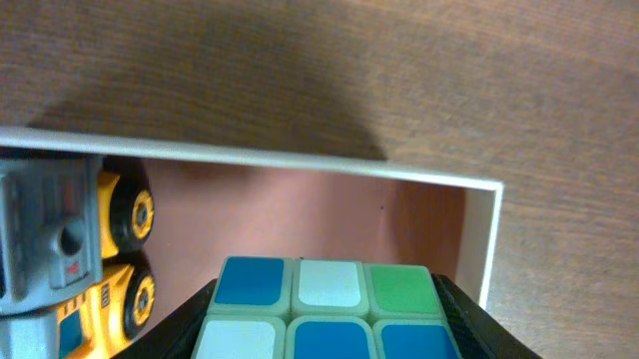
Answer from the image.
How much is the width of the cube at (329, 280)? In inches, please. roughly 0.7 in
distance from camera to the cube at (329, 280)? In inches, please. roughly 3.2 in
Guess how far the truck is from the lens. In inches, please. roughly 4.4 in
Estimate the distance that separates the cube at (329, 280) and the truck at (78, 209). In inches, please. roughly 3.6 in
